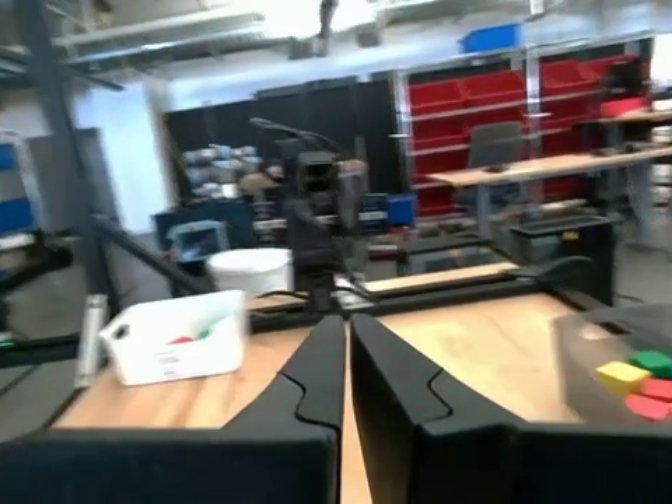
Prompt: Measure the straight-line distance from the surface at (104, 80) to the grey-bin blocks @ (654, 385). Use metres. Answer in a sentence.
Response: My estimate is 5.21 metres.

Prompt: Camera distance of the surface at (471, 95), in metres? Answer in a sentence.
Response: I'd estimate 4.04 metres.

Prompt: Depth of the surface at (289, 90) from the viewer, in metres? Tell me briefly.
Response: Close to 4.43 metres.

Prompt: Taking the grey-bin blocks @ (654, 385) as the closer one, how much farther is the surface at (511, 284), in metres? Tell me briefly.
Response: About 0.35 metres.

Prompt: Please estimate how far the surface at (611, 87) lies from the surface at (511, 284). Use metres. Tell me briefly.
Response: About 4.08 metres apart.

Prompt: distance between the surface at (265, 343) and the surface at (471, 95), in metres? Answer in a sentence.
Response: I get 3.87 metres.

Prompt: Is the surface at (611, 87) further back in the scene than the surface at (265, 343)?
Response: Yep

